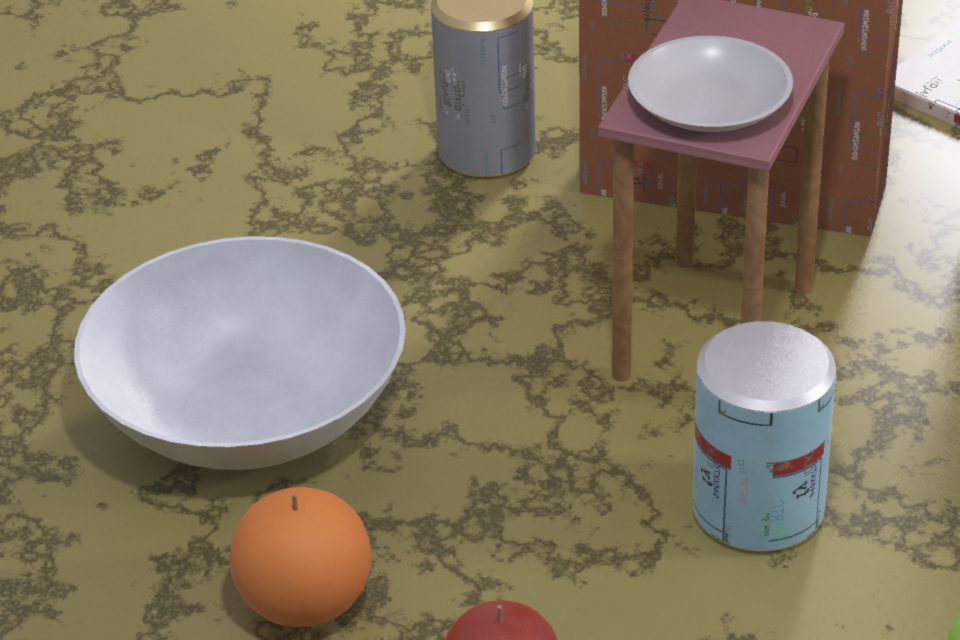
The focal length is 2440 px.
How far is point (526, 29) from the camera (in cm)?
156.7
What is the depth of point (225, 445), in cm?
133.9
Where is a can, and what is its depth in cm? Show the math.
Location: (484, 85)
Opposite edges: (435, 89), (534, 88)
Size in the image = √((534 - 435)² + (89 - 88)²) = 99 px
Actual size ≈ 6.5 cm
Depth = focal length · actual size / size in the image = 2440 · 6.5 / 99 = 160.2 cm
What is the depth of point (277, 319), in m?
1.49
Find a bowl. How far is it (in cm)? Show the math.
Location: (710, 83)
Opposite edges: (629, 84), (792, 84)
Size in the image = 792 - 629 = 163 px
Actual size ≈ 8.9 cm
Depth = focal length · actual size / size in the image = 2440 · 8.9 / 163 = 133.2 cm
